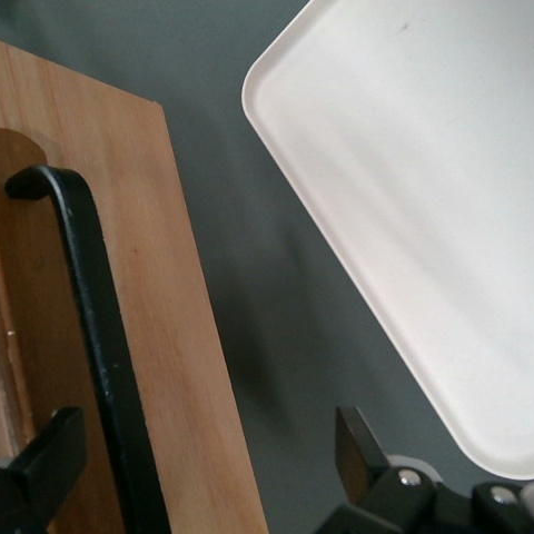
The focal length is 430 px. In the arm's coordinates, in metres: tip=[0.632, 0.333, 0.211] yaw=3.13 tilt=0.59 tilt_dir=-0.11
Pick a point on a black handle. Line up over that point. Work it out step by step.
Black handle: at (99, 334)
Spot straight below the gripper: (205, 414)
Offset right in the image ≈ -0.009 m
Offset up in the image ≈ 0.036 m
Image right, in the arm's axes = (cos(yaw), sin(yaw)) = (cos(3.13), sin(3.13)) = (-1.000, 0.012)
Image up, in the arm's axes = (-sin(yaw), cos(yaw)) = (-0.012, -1.000)
Move = offset right × image right + offset up × image up = -0.009 × (-1.000, 0.012) + 0.036 × (-0.012, -1.000) = (0.009, -0.036) m
Goal = tip + move = (0.632, 0.333) + (0.009, -0.036) = (0.641, 0.297) m
Length of the move = √(0.009² + (-0.036)²) = 0.037 m
Lined up before the move (within 0.02 m)? 0.037 ≥ 0.02, so no
